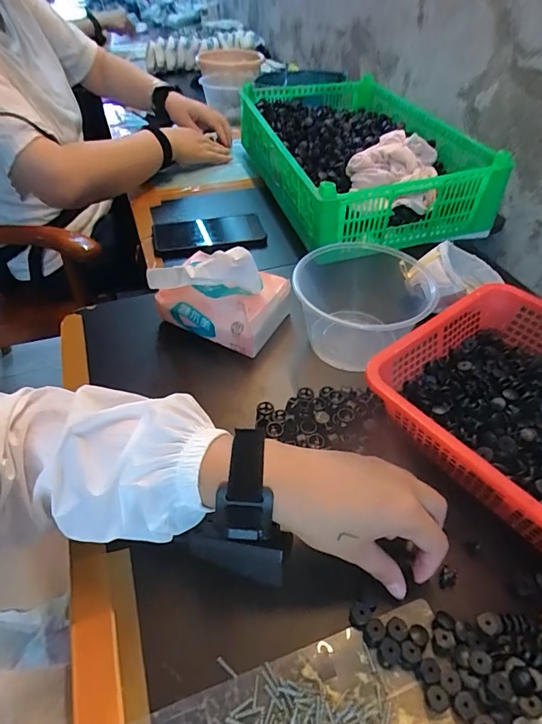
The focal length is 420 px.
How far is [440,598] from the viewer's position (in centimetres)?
31.4

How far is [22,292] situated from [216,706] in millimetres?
925

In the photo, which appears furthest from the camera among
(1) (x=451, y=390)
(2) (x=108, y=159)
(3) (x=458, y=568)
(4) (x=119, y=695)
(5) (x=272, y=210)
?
(5) (x=272, y=210)

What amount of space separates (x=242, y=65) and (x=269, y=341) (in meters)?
0.89

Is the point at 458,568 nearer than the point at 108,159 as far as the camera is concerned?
Yes

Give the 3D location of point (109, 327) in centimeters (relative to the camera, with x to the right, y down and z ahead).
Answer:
(-20.8, -4.4, 54.2)

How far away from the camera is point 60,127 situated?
0.76 meters

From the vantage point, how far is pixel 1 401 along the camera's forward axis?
0.30 m

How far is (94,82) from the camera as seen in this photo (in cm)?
90.6

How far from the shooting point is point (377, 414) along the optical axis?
1.361ft

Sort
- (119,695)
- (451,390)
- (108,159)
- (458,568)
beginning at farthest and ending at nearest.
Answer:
(108,159), (451,390), (458,568), (119,695)

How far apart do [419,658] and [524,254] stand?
25.21 inches

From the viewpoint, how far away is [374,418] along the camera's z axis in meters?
0.41

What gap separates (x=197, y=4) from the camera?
1.69 m

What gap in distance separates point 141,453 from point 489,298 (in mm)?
386

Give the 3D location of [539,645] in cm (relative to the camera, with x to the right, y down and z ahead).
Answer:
(18.0, 19.0, 28.2)

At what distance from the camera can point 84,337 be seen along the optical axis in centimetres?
53.7

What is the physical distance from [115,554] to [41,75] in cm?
85.9

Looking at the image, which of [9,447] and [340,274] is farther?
[340,274]

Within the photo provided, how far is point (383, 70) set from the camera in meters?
0.89

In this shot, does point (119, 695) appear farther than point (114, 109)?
No

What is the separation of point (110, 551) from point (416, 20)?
100.1 cm

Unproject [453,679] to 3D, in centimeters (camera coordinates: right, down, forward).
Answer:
(11.6, 20.2, 26.8)
